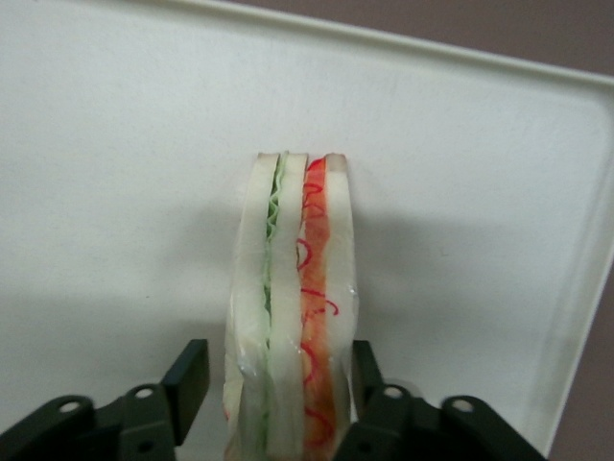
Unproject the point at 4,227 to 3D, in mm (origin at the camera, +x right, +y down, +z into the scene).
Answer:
(-158, -4, 192)

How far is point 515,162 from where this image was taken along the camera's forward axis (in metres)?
0.209

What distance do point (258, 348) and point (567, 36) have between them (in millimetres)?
222

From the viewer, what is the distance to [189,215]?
19.9 cm

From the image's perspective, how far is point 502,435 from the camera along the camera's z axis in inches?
3.66

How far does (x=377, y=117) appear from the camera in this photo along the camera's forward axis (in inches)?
7.74

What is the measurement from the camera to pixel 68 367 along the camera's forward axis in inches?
8.33

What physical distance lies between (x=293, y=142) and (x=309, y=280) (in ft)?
0.270

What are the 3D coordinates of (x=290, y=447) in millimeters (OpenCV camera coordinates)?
(-7, 77, 135)

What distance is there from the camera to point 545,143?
208 mm

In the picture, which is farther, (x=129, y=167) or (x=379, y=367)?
(x=379, y=367)

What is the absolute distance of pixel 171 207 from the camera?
0.648 feet

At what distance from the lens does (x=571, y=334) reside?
0.237 metres

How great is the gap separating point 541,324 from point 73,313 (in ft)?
0.916

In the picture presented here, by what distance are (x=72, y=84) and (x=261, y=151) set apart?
0.096 metres

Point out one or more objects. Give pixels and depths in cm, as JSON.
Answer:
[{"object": "sandwich", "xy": [291, 317], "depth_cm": 14.0}, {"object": "cream-white tray", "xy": [115, 172], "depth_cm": 19.1}]

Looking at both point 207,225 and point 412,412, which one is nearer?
point 412,412
